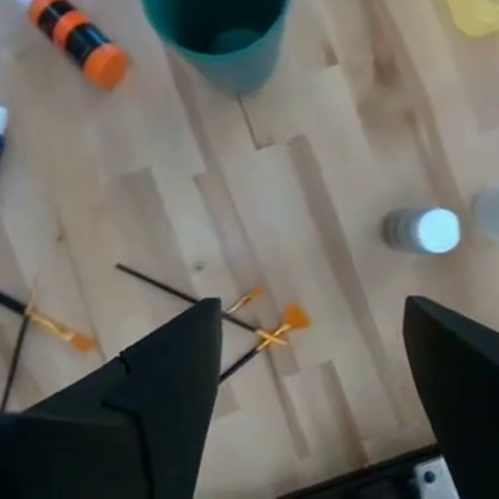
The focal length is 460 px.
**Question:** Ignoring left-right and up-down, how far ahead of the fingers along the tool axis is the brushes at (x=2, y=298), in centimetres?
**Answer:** 24.2 cm

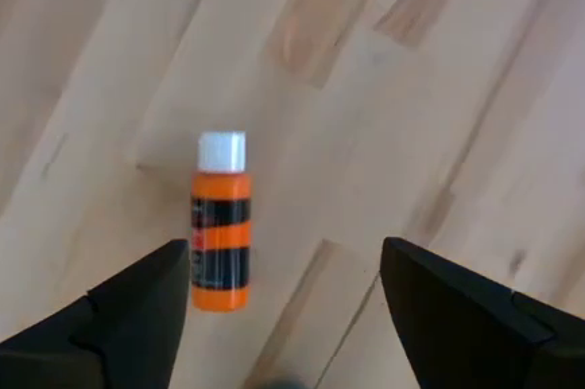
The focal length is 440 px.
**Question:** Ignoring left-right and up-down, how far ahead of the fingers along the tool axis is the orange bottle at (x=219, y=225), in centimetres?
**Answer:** 11.7 cm

